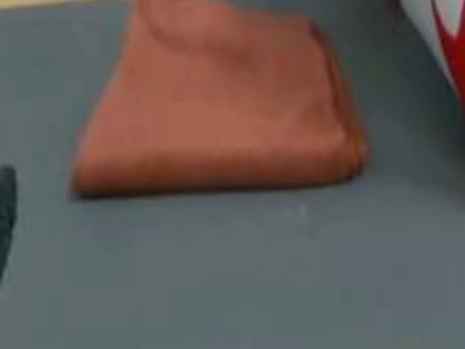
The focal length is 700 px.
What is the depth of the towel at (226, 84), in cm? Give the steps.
True size ~ 13.8 cm
Edge pixels: (103, 91), (342, 79)
Size in pixels = sqrt((342 - 103)**2 + (91 - 79)**2) = 239 px
Distance from the camera = focal length * true size / size in pixels = 700 * 13.8 / 239 = 40.4 cm
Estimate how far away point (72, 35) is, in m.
0.543
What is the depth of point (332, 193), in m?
0.347
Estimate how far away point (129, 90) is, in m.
0.391
